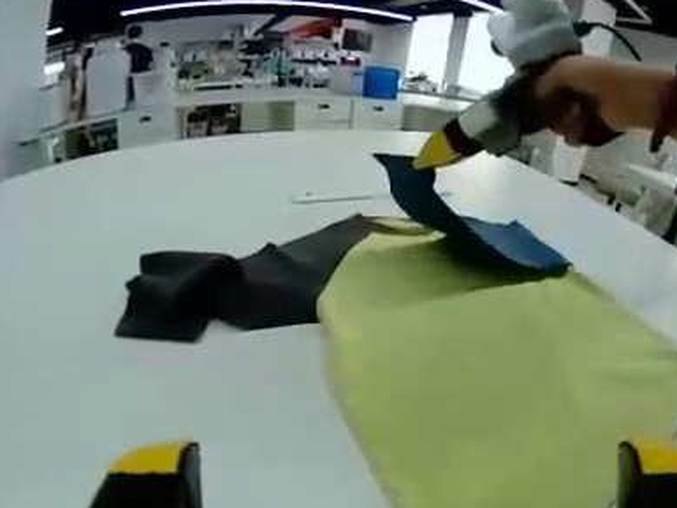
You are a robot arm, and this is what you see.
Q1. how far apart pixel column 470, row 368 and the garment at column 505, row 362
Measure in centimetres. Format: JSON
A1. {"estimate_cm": 3.4}

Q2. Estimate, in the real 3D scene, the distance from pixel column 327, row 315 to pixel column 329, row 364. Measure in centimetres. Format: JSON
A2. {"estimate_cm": 5.0}

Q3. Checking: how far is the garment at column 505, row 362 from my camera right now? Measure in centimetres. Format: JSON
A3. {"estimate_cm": 27.4}

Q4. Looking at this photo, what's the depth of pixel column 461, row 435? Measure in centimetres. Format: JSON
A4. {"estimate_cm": 21.3}

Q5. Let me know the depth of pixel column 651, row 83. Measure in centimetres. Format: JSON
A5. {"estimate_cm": 17.3}

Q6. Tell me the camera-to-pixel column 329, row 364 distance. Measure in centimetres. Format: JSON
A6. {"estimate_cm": 27.2}

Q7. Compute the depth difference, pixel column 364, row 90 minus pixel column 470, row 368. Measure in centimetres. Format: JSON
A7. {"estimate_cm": 240.7}

